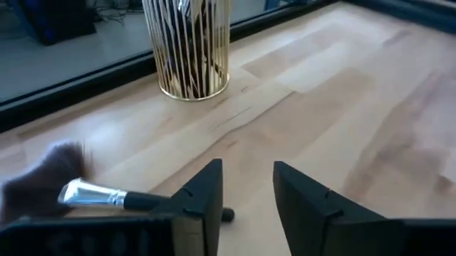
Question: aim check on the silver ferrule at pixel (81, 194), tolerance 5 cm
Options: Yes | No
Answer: No

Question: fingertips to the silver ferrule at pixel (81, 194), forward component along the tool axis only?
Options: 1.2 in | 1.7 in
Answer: 1.2 in

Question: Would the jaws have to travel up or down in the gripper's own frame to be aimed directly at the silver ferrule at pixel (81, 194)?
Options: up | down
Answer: down

